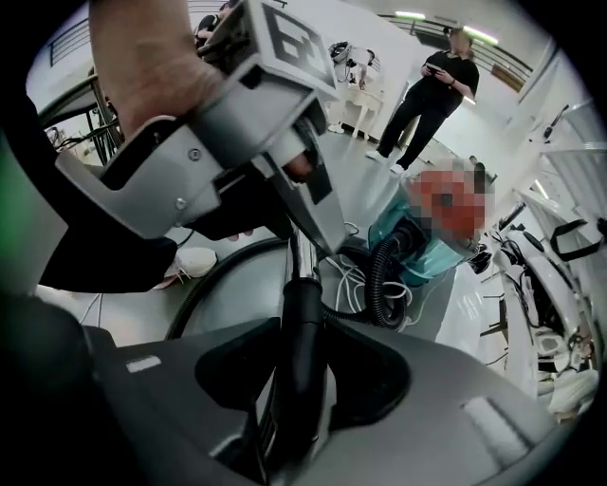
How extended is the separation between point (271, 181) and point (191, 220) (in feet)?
0.202

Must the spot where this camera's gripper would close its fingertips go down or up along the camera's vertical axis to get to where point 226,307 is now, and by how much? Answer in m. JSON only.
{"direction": "down", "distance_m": 0.129}

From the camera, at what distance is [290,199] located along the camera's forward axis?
0.107 m

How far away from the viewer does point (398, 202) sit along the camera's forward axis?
1.224 feet

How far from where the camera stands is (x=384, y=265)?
26.2 centimetres

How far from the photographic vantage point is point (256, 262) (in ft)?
1.596

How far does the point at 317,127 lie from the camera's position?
8.7 centimetres

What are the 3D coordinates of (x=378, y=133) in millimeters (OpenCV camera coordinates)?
(1327, -2009, 1970)

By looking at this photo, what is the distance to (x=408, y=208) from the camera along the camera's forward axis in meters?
0.319

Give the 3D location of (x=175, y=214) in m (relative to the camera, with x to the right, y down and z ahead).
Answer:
(-0.072, -0.018, 0.064)

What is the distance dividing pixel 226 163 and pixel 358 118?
2.834m

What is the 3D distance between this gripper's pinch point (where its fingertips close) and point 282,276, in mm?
378

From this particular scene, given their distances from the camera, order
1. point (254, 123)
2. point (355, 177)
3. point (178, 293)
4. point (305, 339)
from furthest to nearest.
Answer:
point (355, 177) → point (178, 293) → point (305, 339) → point (254, 123)

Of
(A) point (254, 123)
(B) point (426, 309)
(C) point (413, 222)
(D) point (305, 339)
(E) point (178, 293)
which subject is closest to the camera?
(A) point (254, 123)

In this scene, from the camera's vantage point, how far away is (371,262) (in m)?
0.270

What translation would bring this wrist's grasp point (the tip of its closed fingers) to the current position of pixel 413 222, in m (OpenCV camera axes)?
(0.276, -0.113, 0.191)

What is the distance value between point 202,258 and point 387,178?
1.578 meters

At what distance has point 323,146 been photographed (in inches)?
52.43

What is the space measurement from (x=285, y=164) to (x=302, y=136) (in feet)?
0.081

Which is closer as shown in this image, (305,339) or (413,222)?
(305,339)

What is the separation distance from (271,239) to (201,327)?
0.365m

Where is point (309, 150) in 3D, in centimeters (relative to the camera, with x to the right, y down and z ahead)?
(0.4, -7.4, 9.7)

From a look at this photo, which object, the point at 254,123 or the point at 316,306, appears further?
the point at 316,306

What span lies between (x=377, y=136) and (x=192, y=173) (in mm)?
3072

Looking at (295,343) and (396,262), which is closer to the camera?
(295,343)

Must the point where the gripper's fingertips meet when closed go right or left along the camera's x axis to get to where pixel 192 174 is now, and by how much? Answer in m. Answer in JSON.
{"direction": "left", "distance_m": 0.053}

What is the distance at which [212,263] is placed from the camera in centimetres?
42.5
